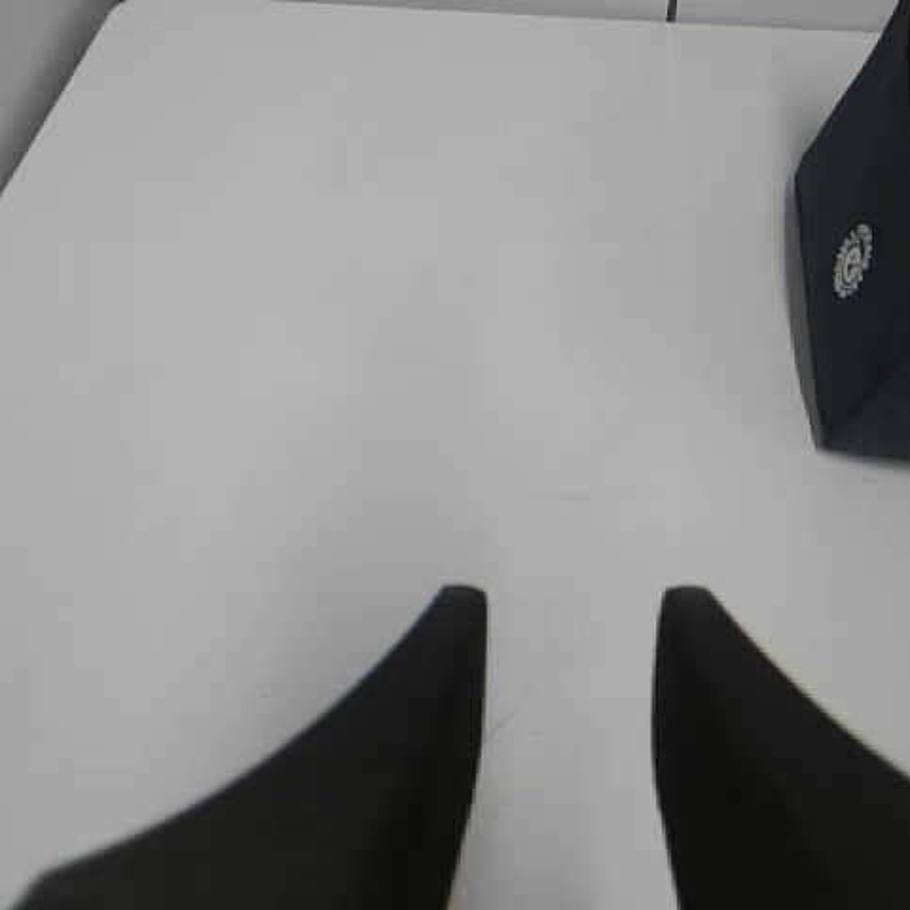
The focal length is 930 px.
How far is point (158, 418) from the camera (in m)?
0.445
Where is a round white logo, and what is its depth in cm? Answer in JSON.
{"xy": [852, 264], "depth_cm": 45.4}
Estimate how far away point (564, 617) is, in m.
0.395
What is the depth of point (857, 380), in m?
0.438
